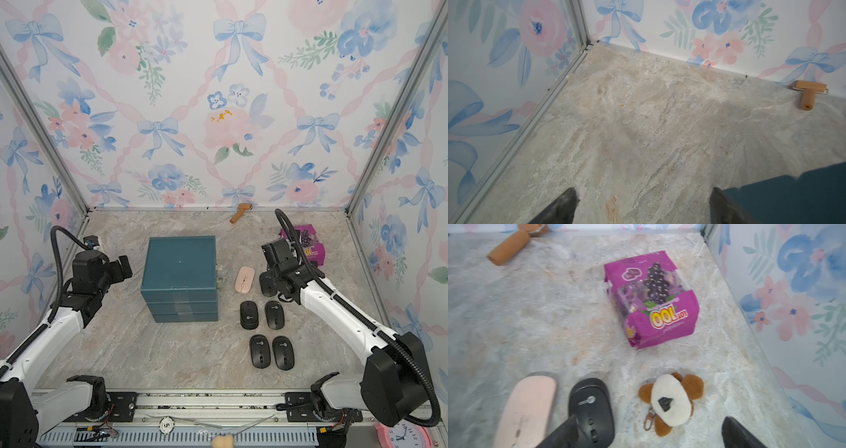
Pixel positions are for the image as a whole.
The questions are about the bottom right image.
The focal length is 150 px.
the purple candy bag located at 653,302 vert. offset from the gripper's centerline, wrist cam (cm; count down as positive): -2.4
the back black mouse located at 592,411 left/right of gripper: left
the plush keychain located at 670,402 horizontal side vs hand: right
